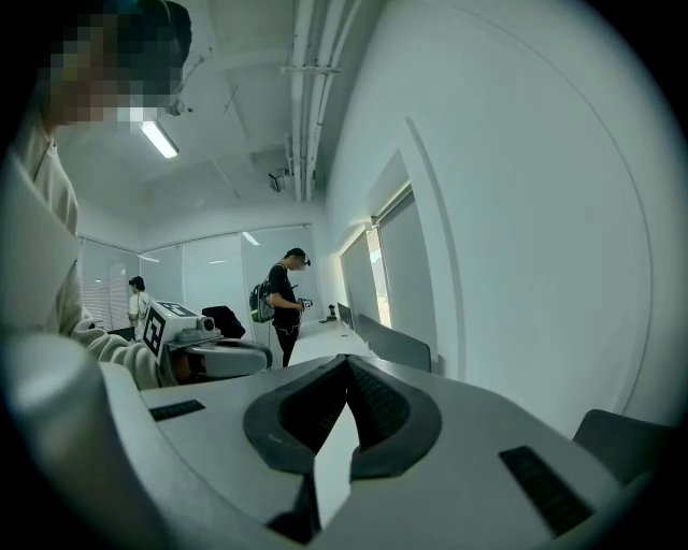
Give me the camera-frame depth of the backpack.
Around 1.45 m.

